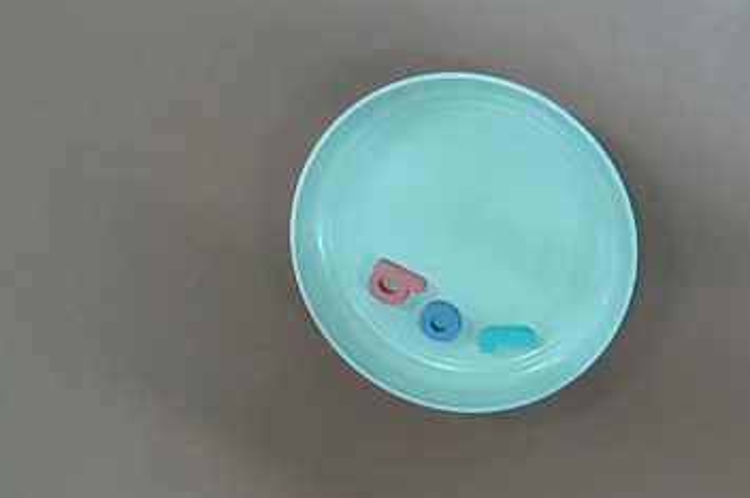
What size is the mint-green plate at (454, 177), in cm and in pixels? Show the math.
Physical size ≈ 19.8 cm
Edge pixels: (339, 118), (587, 366)
Apparent size = sqrt((587 - 339)^2 + (366 - 118)^2) = 351 px
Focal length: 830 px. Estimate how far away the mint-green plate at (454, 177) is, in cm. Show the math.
Depth = focal length * physical size / apparent size = 830 * 19.8 / 351 = 46.8 cm
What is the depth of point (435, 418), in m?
0.525
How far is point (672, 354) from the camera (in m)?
0.484
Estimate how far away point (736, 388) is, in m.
0.483
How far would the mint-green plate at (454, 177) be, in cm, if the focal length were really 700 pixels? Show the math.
Depth = focal length * physical size / apparent size = 700 * 19.8 / 351 = 39.5 cm
